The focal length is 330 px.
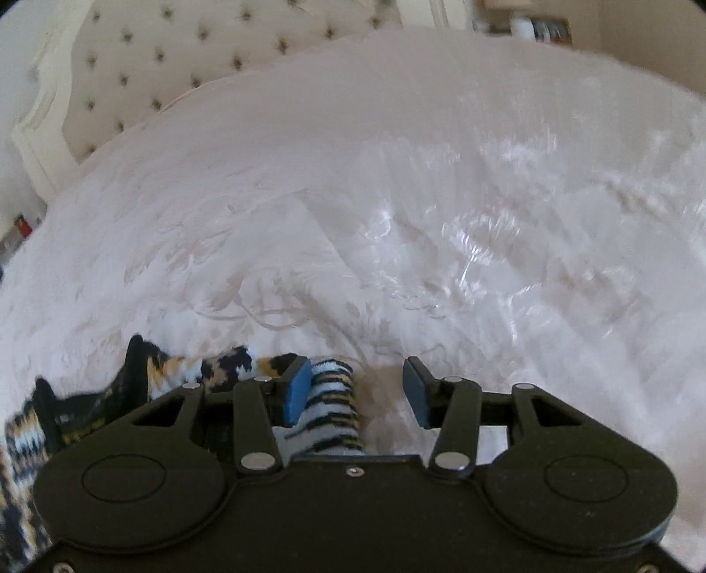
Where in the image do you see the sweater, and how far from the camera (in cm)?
(328, 405), 13.6 cm

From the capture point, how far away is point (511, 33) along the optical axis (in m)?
0.822

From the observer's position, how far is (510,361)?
5.27 inches

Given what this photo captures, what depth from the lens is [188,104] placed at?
71.1 centimetres

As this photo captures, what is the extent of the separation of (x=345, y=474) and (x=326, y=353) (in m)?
0.112

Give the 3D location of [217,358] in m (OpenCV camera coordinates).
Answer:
(-0.083, 0.037, 0.180)

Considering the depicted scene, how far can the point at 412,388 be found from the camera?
0.378 ft

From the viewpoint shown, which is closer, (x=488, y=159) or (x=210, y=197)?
(x=488, y=159)

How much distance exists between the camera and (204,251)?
10.67 inches

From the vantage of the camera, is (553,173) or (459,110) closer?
(553,173)

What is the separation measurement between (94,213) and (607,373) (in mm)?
754

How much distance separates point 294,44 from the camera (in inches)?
31.33

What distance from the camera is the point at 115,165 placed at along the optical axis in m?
0.620

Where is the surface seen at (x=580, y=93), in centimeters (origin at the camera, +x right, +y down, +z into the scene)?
(28.7, -26.3, 29.6)

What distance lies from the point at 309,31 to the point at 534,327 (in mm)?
1079

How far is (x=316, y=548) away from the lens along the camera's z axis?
0.038m

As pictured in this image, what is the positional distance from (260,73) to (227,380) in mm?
841

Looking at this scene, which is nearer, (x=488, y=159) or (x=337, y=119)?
(x=488, y=159)
